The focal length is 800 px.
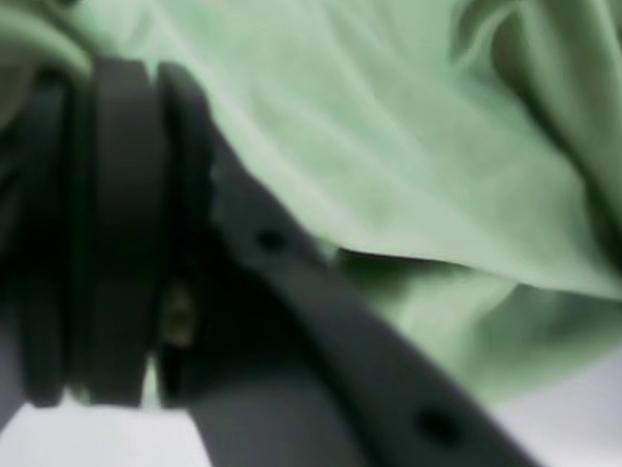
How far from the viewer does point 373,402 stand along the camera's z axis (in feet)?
0.229

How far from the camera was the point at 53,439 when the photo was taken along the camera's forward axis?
0.157 m

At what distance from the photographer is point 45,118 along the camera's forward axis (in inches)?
3.86

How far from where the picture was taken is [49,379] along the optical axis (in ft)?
0.340
